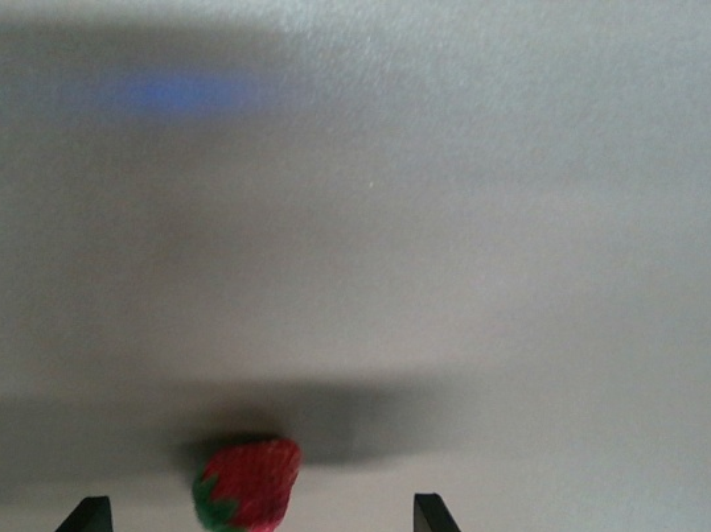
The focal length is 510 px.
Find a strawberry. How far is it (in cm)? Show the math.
Pixel: (243, 489)
Opposite edges: (210, 460), (286, 510)
Span in pixels = sqrt((286 - 210)^2 + (510 - 460)^2) = 91 px
Physical span ≈ 2.7 cm
Depth = focal length * physical span / span in pixels = 510 * 2.7 / 91 = 15.1 cm
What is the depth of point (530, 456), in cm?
17.8
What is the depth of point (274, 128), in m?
0.119
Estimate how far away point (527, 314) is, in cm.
15.1
